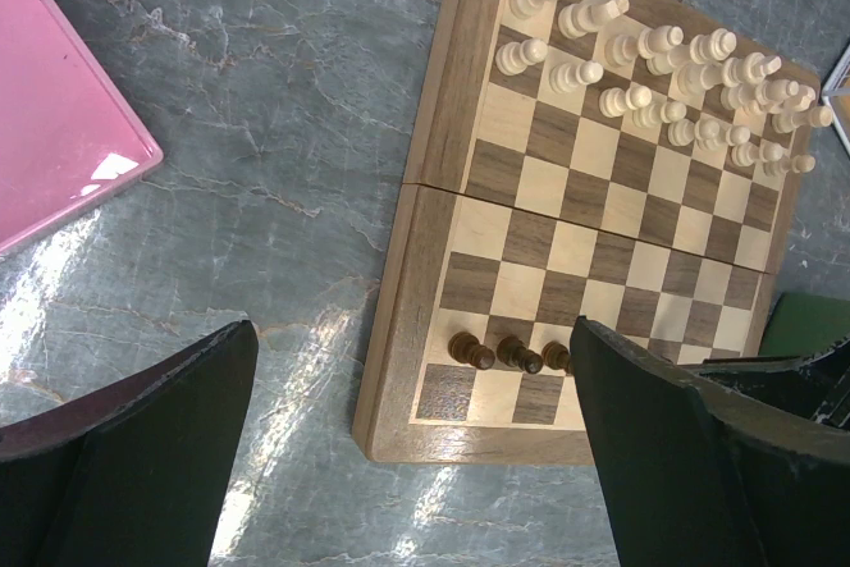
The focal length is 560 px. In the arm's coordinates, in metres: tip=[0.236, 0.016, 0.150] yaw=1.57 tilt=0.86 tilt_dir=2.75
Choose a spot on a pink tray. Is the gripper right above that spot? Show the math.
Pink tray: pixel (9, 138)
Where the gripper would land: (299, 271)
Error right in the picture ≈ -0.116 m
Error up in the picture ≈ 0.060 m
Picture right, in the arm's axes = (cos(yaw), sin(yaw)) = (cos(1.57), sin(1.57)) = (0.001, 1.000)
Picture up, in the arm's axes = (-sin(yaw), cos(yaw)) = (-1.000, 0.001)
Move = error right × picture right + error up × picture up = -0.116 × (0.001, 1.000) + 0.060 × (-1.000, 0.001) = (-0.060, -0.116) m
New position = tip + move = (0.236, 0.016) + (-0.060, -0.116) = (0.176, -0.100) m
Length of the move = √((-0.060)² + (-0.116)²) = 0.131 m
Lined up (within 0.02 m)? 0.131 ≥ 0.02, so no
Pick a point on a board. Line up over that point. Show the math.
Board: pixel (567, 218)
Where the gripper would land: (299, 271)
Error right in the picture ≈ 0.145 m
Error up in the picture ≈ 0.025 m
Picture right, in the arm's axes = (cos(yaw), sin(yaw)) = (cos(1.57), sin(1.57)) = (0.001, 1.000)
Picture up, in the arm's axes = (-sin(yaw), cos(yaw)) = (-1.000, 0.001)
Move = error right × picture right + error up × picture up = 0.145 × (0.001, 1.000) + 0.025 × (-1.000, 0.001) = (-0.025, 0.145) m
New position = tip + move = (0.236, 0.016) + (-0.025, 0.145) = (0.211, 0.161) m
Length of the move = √((-0.025)² + 0.145²) = 0.147 m
Lined up before the move (within 0.02 m)? 0.147 ≥ 0.02, so no
